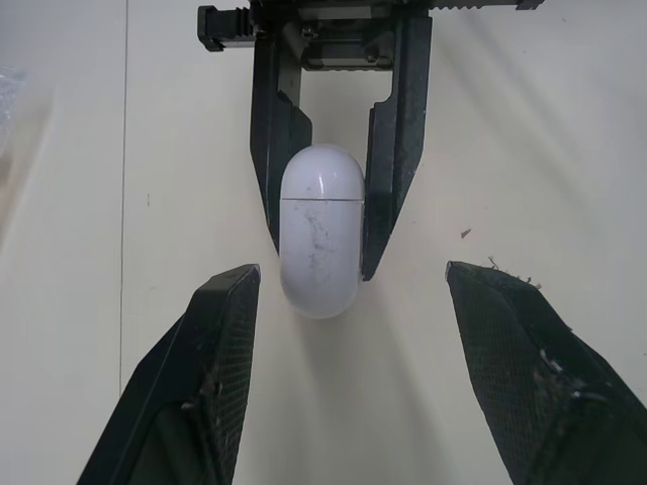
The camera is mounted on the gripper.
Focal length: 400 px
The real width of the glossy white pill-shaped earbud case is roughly 2.1 cm.
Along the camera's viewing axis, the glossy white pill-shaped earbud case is 9.7 cm out.
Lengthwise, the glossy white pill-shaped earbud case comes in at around 4.5 cm.
